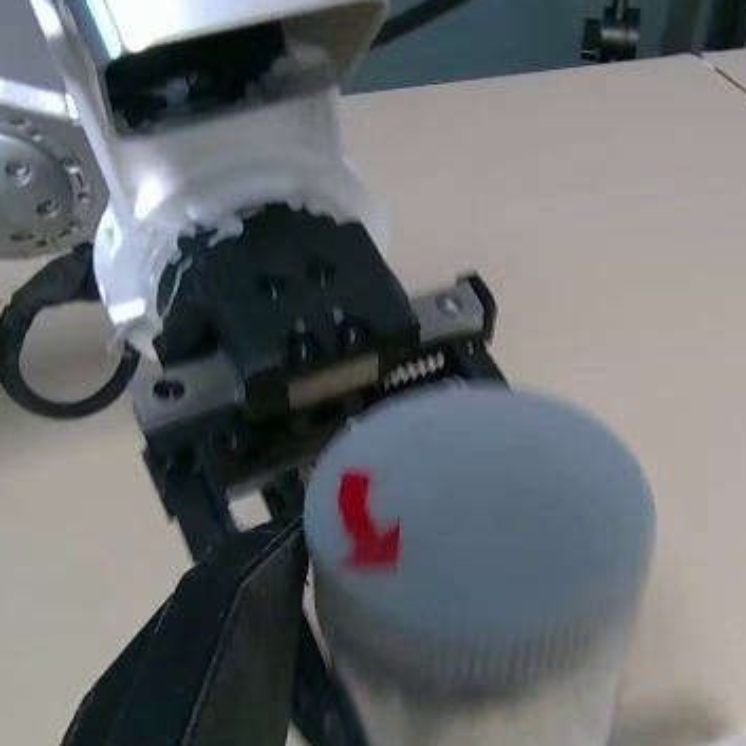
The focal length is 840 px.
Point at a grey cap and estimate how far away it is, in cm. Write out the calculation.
Pixel: (478, 518)
Opposite edges: (307, 537), (651, 537)
Span in the image = 651 − 307 = 344 px
True span ≈ 5.0 cm
Depth = focal length × true span / span in the image = 840 × 5.0 / 344 = 12.2 cm
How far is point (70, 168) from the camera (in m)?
0.218
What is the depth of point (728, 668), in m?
0.313
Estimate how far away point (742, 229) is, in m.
0.534
